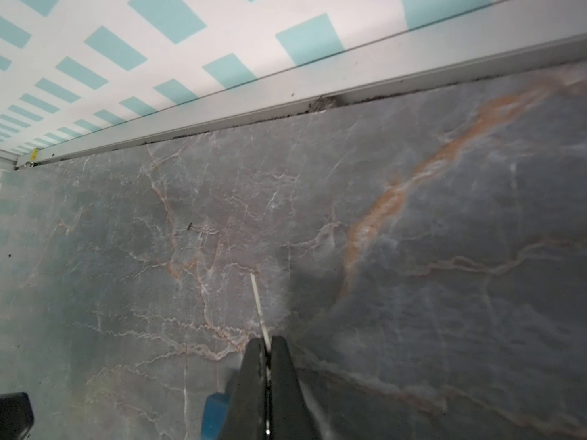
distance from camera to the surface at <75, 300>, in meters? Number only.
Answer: 0.209
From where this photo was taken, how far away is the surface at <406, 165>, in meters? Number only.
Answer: 0.095
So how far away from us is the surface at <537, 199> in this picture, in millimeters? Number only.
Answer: 78
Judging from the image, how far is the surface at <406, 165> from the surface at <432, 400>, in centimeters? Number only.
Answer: 6.6
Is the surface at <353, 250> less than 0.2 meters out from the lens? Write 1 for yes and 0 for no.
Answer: 1
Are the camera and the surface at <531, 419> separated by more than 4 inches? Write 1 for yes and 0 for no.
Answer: 0
